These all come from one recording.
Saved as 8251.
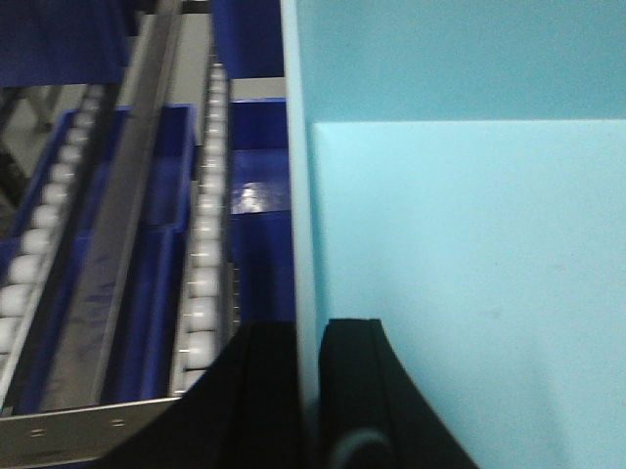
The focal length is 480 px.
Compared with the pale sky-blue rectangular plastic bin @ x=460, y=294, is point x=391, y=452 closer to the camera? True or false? true
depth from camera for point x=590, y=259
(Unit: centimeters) 21.1 cm
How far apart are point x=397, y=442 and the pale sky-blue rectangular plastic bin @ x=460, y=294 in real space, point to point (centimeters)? 14.6 cm
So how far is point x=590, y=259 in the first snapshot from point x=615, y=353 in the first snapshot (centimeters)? 3.9 cm
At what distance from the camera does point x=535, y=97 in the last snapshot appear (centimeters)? 24.3 cm
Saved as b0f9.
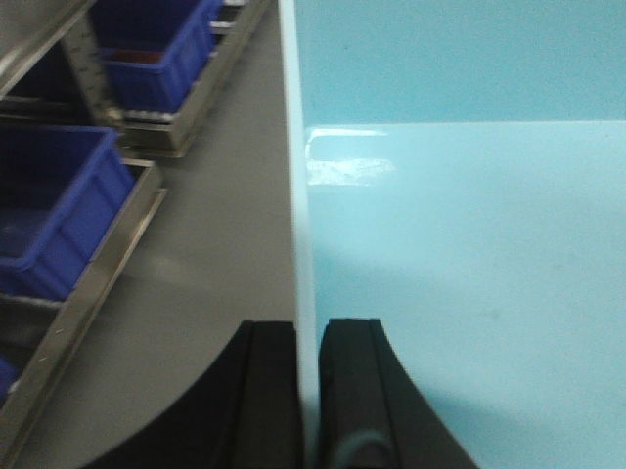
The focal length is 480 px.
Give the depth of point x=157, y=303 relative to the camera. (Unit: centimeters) 110.1 cm
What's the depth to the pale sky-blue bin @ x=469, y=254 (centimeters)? 21.4 cm
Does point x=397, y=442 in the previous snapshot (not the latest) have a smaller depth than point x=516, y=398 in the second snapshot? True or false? true
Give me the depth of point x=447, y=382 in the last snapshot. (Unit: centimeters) 19.2 cm
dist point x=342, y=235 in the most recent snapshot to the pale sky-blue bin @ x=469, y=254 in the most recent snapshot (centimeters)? 5.7 cm
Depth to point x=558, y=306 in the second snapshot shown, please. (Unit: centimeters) 20.6 cm
